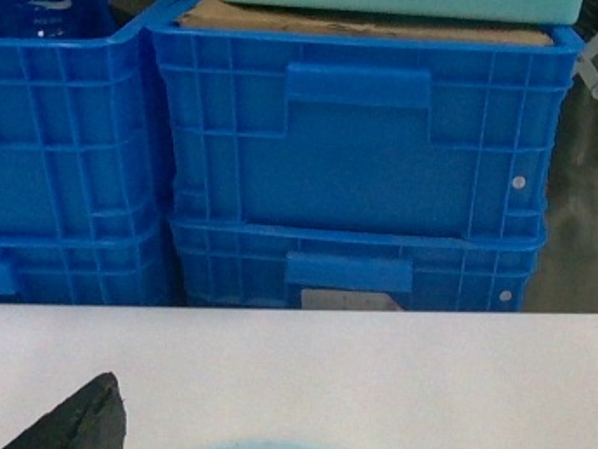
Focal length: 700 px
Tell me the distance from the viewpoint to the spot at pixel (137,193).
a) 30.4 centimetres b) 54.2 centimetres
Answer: b
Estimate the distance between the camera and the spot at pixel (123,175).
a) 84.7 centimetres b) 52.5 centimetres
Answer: b
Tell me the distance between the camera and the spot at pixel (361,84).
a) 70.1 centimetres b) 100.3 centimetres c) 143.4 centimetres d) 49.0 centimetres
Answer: d
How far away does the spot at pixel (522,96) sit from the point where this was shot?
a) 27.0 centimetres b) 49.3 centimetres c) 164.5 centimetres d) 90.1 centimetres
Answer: b
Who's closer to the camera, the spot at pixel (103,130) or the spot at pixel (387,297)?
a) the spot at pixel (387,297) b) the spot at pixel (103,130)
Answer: b
